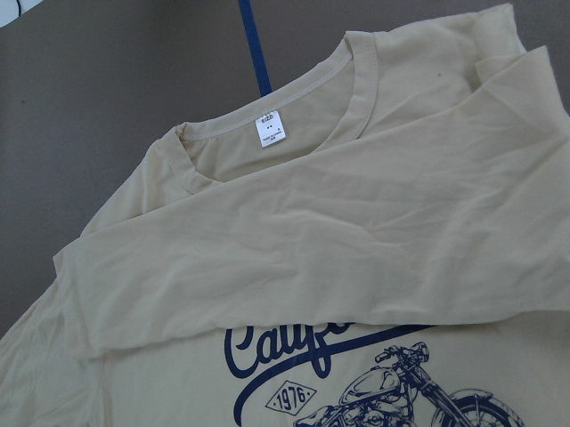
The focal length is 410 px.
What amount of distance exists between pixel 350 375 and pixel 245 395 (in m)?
0.080

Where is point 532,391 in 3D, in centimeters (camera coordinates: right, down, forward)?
(14.0, 10.2, 23.3)

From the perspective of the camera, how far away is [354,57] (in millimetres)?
307

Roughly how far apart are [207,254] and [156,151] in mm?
105

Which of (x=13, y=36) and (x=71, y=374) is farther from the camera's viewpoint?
(x=13, y=36)

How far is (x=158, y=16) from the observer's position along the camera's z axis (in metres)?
0.400

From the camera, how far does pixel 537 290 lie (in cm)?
22.0

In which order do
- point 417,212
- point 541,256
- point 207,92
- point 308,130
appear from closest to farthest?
point 541,256
point 417,212
point 308,130
point 207,92

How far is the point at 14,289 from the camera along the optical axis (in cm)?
41.3

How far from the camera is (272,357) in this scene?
295 millimetres

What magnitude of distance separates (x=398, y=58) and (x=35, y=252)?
382mm

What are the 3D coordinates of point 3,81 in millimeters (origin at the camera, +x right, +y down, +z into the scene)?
(-332, -154, 480)

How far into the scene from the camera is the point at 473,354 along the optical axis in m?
0.247

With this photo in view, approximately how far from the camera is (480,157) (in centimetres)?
25.6

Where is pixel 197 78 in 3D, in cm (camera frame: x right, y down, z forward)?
(-7.9, -11.9, 36.8)

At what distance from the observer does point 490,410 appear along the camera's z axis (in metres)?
0.239

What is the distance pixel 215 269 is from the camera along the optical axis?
1.045 ft

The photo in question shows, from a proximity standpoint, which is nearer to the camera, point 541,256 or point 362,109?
point 541,256

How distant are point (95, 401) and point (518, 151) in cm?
37.1

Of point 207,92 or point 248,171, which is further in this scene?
point 207,92

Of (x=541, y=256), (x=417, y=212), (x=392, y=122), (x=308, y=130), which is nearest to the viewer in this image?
(x=541, y=256)

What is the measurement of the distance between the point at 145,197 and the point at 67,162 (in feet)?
0.400

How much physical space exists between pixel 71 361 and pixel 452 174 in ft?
1.152
